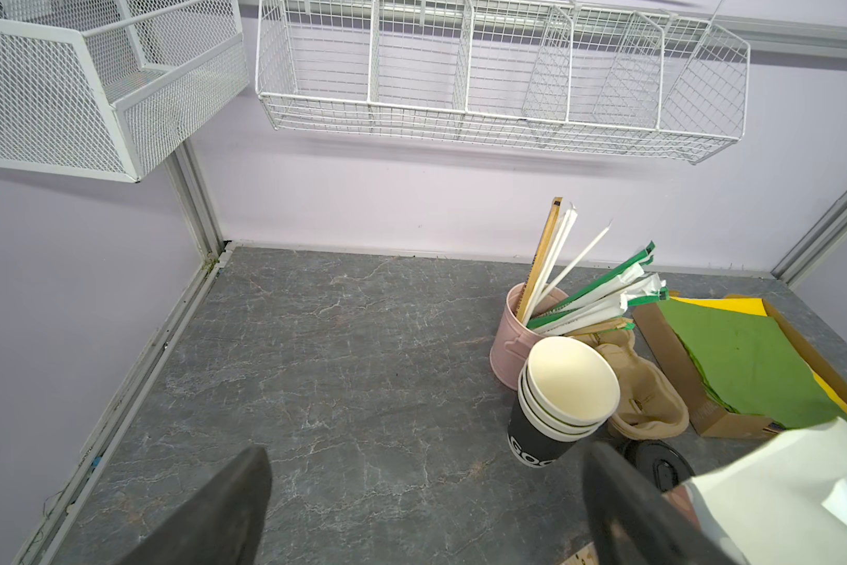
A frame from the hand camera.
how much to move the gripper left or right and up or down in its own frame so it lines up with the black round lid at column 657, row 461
Right: 10.7 inches, then down: 10.7 inches.
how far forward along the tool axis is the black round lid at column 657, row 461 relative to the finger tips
7.8 inches.
